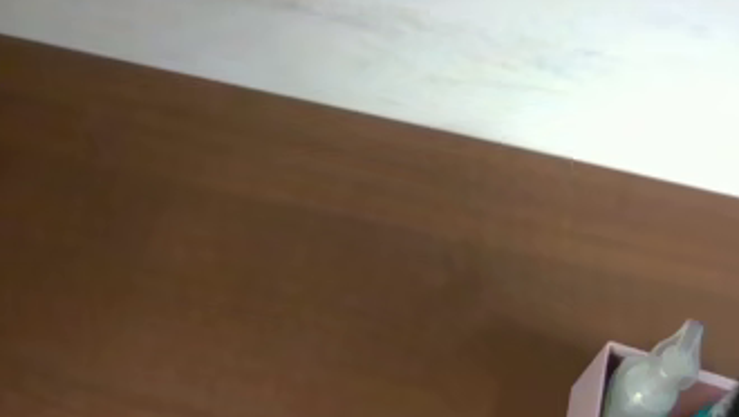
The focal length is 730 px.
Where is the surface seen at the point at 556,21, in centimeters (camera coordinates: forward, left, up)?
(70.3, -18.0, 17.8)

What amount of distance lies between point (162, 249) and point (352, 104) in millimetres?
272

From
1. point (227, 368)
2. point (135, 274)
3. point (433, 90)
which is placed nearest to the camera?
point (227, 368)

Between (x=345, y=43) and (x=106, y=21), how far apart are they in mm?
259

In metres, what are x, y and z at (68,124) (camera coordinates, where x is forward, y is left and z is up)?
(0.787, 0.307, 0.084)

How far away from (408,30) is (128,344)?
15.70 inches

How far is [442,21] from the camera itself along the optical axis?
0.730 m

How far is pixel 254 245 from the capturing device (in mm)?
715

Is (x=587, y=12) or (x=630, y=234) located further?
(x=630, y=234)

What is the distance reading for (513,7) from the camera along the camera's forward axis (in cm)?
70.0

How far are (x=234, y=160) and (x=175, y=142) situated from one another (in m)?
0.064

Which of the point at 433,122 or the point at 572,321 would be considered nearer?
the point at 572,321

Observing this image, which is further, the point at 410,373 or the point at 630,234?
the point at 630,234

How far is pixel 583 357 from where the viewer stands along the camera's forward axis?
2.196 feet

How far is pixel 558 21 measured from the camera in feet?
2.303

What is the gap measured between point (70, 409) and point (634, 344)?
0.509m

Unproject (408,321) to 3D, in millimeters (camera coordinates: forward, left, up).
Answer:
(677, -38, -107)

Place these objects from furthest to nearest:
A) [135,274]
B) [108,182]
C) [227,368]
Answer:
1. [108,182]
2. [135,274]
3. [227,368]

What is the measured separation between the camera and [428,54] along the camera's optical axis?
0.764 m

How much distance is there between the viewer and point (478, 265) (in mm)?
724

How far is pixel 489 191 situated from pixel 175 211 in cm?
32.4

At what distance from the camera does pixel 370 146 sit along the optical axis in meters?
0.810

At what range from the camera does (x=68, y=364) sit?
0.621 m
